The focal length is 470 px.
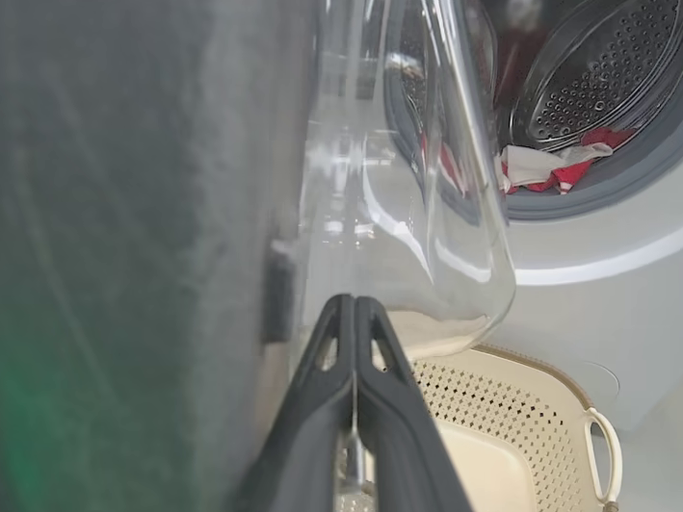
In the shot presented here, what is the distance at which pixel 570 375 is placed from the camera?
0.605 meters

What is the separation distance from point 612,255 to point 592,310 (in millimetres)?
72

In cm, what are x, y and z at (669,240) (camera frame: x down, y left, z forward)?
(-1.7, -34.6, 47.5)

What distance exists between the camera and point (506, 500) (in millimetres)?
566

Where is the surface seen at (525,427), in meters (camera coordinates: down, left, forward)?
(0.227, -0.242, 0.603)

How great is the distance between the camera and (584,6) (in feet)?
2.172

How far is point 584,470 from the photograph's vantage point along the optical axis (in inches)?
19.44

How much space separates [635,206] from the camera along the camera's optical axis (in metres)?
0.474

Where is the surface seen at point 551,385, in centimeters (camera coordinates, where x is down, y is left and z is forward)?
(16.0, -25.9, 56.4)

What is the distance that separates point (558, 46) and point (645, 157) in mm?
337

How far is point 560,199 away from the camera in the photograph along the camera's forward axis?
1.611ft

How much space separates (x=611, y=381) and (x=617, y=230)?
0.225 metres

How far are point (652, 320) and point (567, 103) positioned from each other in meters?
0.388

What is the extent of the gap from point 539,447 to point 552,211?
307 millimetres

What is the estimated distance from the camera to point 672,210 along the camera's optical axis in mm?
465

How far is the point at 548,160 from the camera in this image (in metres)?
0.526

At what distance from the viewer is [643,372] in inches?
22.58

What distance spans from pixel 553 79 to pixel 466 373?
0.482 m
